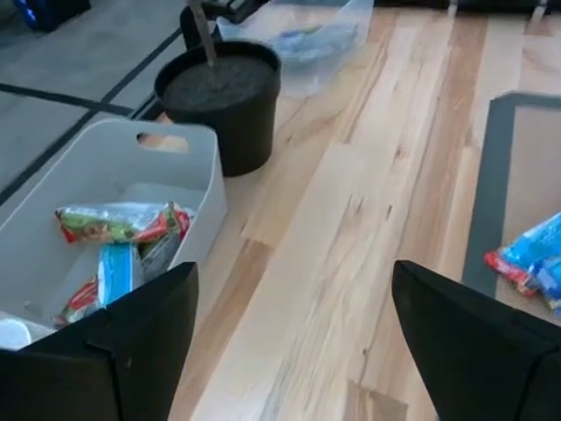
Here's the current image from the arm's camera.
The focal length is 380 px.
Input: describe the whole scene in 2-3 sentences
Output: Two black gripper fingers frame the bottom of the view over a light wood-grain surface. On the left is a pale grey bin with a few colourful wrapped packets in it, and a black pot with dark contents and a stem stands just behind. A blue and red packet lies on a brownish mat with a dark border at the right, and a clear plastic bag sits at the back.
Input: How far is the black plant pot @ (220, 99) from the white tub @ (63, 250), in centimeters?
Output: 20.0cm
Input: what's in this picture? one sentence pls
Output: A wrist-camera view of a wooden surface with a light grey bin holding colourful packets, a black pot behind it, and more shiny packaging on a dark-edged mat at the right.
Input: Estimate the distance between the camera and the white tub @ (63, 250). [centimeters]
Output: 33.7cm
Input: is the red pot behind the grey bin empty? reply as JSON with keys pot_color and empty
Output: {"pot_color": "black", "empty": false}
Input: Depth of the black plant pot @ (220, 99) from the viewer, in centimeters?
Output: 35.0cm
